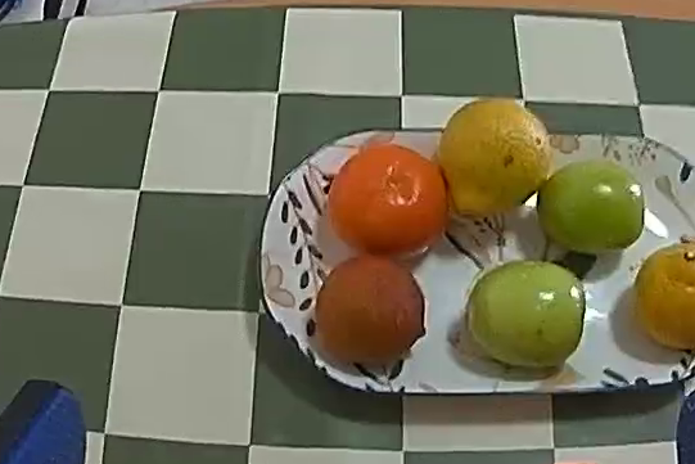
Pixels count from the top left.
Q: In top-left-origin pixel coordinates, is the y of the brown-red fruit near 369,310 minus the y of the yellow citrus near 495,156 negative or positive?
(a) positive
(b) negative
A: a
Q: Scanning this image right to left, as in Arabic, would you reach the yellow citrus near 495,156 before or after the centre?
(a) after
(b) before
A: b
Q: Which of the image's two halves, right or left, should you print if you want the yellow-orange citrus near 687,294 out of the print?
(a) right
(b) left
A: b
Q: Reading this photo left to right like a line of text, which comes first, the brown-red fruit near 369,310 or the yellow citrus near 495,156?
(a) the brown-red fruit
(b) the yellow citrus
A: a
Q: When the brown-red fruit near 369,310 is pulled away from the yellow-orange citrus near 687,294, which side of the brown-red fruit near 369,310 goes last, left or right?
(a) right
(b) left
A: a
